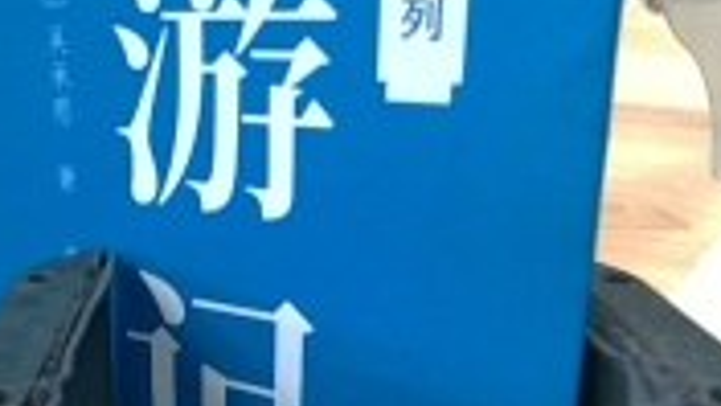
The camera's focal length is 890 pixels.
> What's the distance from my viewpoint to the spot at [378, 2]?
8.9cm.
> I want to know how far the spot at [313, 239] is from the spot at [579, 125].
2.6cm.
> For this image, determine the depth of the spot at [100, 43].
10.1cm.
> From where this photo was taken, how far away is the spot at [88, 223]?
9.3cm.
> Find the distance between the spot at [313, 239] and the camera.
8.5cm.
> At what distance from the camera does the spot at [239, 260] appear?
8.8cm.
